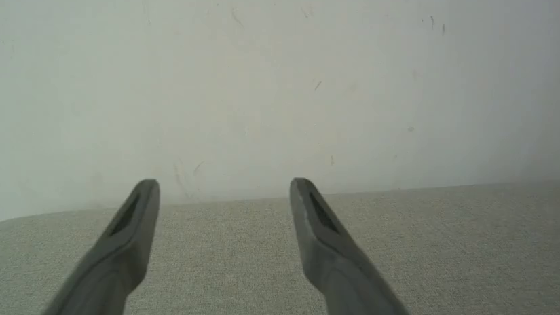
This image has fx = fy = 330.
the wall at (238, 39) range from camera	46.4cm
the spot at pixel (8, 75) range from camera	43.9cm
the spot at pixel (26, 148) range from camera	49.8cm
